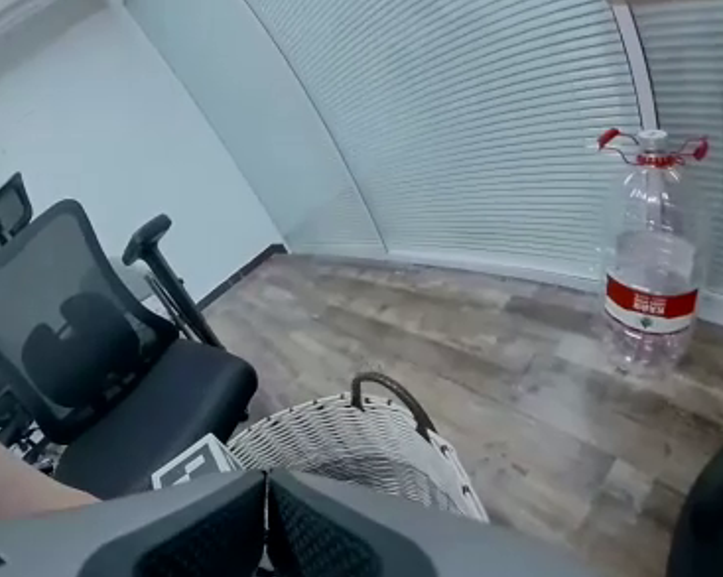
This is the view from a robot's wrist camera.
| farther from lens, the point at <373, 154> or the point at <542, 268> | point at <373, 154> |
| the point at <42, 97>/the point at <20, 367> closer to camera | point at <20, 367> |
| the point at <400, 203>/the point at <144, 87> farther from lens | point at <144, 87> |
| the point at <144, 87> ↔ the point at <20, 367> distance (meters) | 2.24 |
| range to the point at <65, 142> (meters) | 1.38 |
